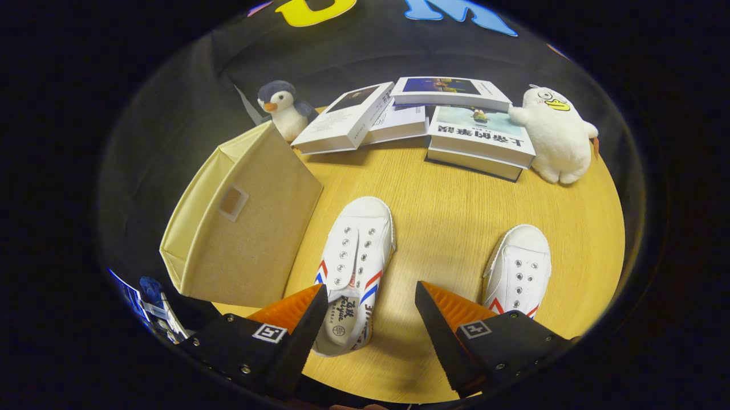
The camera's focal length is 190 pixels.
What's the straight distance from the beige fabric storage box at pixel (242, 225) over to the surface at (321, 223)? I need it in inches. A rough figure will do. approximately 6 in
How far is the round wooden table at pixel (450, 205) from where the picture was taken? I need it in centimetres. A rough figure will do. approximately 25 cm
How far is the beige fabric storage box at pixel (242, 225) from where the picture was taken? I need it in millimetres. approximately 181 mm
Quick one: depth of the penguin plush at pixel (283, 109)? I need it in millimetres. approximately 346 mm
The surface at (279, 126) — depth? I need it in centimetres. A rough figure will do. approximately 39 cm
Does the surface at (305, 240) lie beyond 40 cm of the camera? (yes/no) no
